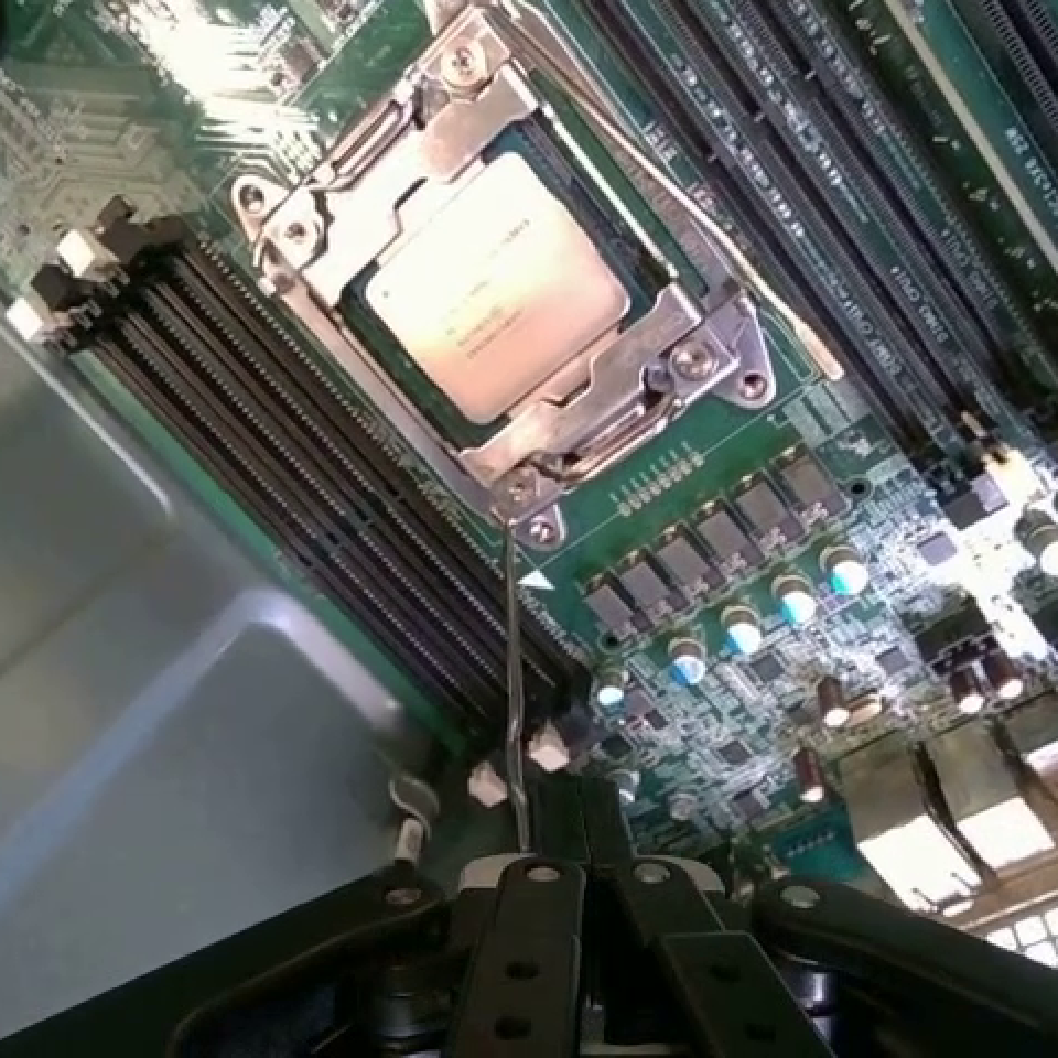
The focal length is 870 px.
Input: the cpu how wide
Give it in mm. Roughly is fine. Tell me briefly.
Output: The cpu: about 43 millimetres.
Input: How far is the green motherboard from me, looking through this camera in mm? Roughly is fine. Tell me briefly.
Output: Somewhere near 190 millimetres.
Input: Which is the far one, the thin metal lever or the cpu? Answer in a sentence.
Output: The more distant is the thin metal lever.
